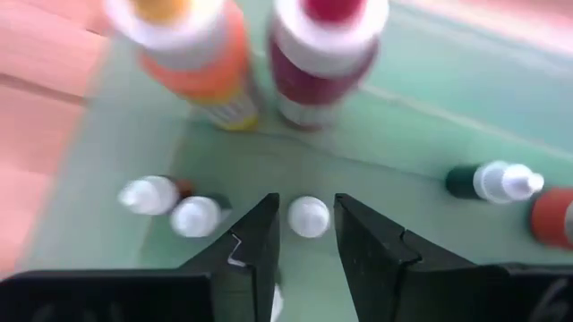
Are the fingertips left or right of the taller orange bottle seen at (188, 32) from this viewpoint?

right

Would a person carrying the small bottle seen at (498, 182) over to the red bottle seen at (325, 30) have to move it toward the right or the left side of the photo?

left

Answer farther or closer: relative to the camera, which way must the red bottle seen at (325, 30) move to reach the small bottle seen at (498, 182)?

farther

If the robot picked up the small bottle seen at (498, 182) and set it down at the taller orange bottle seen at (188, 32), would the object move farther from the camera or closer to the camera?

closer

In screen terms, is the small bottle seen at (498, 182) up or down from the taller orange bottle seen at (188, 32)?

down

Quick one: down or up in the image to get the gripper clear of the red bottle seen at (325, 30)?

down

